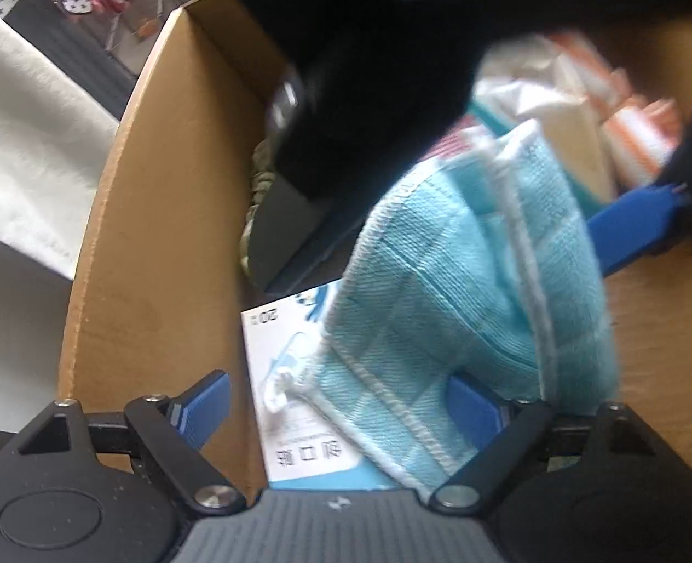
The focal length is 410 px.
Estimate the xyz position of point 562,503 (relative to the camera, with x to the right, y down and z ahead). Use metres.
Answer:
(0.036, 0.036, 0.054)

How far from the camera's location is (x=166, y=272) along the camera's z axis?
0.179 m

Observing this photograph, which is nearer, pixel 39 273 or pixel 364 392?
pixel 364 392

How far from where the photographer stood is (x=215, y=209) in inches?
8.67

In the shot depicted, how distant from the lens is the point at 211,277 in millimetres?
210

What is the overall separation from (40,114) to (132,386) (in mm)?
514

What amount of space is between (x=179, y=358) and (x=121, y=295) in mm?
42

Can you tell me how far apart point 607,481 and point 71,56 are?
37.32 inches

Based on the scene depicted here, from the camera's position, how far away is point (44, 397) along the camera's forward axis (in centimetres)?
46.4

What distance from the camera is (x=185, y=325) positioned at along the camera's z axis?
0.186 meters

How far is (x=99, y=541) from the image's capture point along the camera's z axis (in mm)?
44

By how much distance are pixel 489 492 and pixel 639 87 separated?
9.27 inches

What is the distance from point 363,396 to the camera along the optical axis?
15.6cm

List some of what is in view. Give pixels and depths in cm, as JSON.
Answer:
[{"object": "cloth", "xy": [466, 292], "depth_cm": 13.3}, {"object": "box", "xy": [159, 215], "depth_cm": 17.9}]

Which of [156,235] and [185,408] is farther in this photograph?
[156,235]

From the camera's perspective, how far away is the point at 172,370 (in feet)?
0.563

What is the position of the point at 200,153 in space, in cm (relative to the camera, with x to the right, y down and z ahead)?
(-8.1, -7.1, 21.0)
